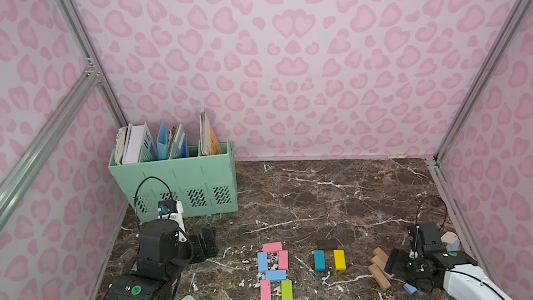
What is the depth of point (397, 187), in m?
1.145
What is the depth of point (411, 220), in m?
1.058
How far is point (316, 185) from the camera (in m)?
1.157
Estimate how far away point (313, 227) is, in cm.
103.7
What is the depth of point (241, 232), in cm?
102.7
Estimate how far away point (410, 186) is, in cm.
115.2
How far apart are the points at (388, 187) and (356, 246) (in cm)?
28.8
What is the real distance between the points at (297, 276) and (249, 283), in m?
0.143
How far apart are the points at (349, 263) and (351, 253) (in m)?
0.035
